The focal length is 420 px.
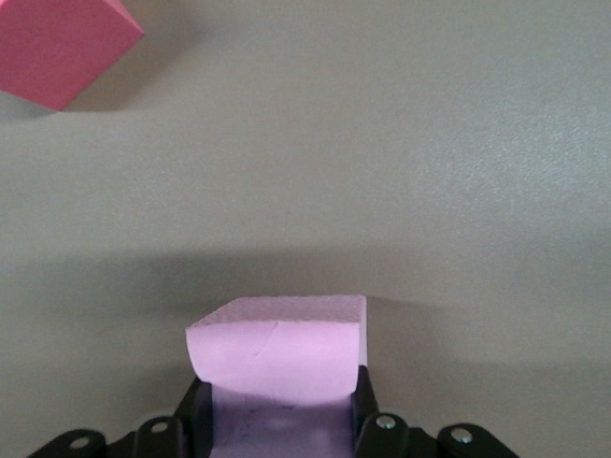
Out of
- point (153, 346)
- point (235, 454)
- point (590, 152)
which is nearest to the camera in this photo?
point (235, 454)

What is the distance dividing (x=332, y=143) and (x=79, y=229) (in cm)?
13.5

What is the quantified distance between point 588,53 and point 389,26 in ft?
0.277

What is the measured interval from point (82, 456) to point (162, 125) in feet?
0.488

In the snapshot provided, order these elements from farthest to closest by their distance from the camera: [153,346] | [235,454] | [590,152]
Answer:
1. [153,346]
2. [590,152]
3. [235,454]

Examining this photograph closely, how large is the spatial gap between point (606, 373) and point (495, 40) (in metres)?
0.151

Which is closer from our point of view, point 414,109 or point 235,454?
point 235,454

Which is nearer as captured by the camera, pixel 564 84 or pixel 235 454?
pixel 235 454

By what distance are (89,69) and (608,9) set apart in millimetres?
232

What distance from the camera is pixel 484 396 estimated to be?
0.181 meters

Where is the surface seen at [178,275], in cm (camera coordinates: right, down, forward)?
(-6.2, 2.3, 20.2)

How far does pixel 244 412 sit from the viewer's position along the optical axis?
13.2 centimetres

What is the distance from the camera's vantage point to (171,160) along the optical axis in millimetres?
203

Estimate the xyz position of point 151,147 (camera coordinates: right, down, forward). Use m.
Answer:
(-0.076, -0.040, 0.205)

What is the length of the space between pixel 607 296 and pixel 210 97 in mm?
198

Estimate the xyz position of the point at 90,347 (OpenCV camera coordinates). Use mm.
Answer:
(-108, 60, 208)

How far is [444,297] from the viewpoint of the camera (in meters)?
0.183

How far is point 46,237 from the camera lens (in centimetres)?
21.4

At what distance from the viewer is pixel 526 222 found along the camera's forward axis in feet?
0.583

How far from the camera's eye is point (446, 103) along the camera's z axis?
0.598 ft

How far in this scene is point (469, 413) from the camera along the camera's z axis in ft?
0.598

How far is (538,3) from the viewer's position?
0.577ft

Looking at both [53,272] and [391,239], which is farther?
[53,272]
